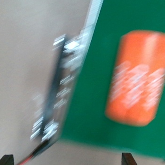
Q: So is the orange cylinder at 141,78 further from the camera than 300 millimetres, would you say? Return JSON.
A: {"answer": false}
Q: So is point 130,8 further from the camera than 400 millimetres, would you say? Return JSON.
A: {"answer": false}
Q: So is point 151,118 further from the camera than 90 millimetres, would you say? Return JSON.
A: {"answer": true}
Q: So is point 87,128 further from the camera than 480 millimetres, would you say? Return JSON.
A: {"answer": false}
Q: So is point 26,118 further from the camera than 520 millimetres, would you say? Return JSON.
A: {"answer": false}
